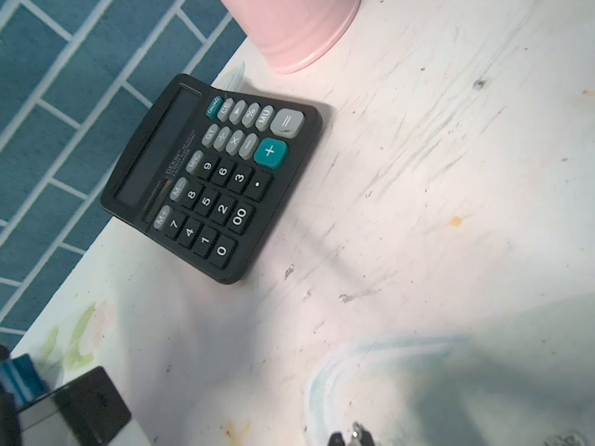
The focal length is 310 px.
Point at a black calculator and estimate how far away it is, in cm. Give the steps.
Location: (213, 159)
Edges: (166, 248), (246, 94)
Apparent size = √((246 - 166)² + (248 - 94)²) = 174 px
Real size ≈ 11.4 cm
Depth = focal length · real size / apparent size = 310 · 11.4 / 174 = 20.3 cm
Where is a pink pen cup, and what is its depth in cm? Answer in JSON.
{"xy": [294, 13], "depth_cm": 20.9}
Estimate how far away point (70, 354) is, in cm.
26.2
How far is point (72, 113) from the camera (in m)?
0.32
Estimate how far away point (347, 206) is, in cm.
17.2
